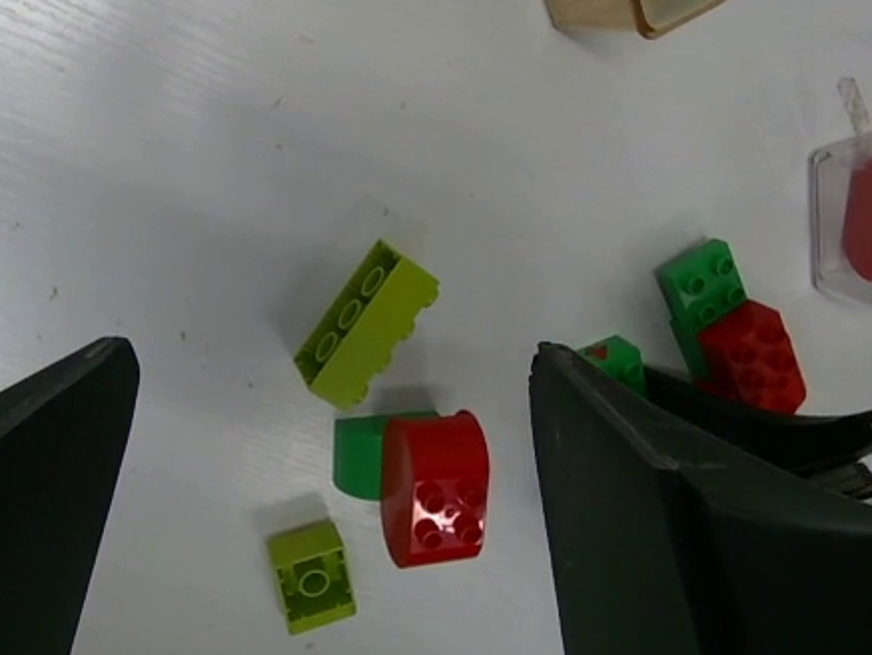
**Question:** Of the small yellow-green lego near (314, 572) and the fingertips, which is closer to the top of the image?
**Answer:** the fingertips

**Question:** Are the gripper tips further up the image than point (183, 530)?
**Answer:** yes

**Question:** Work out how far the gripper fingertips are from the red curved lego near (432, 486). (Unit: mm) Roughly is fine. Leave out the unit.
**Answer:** 164

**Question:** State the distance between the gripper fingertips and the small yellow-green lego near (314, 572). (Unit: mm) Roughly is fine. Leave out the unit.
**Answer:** 225

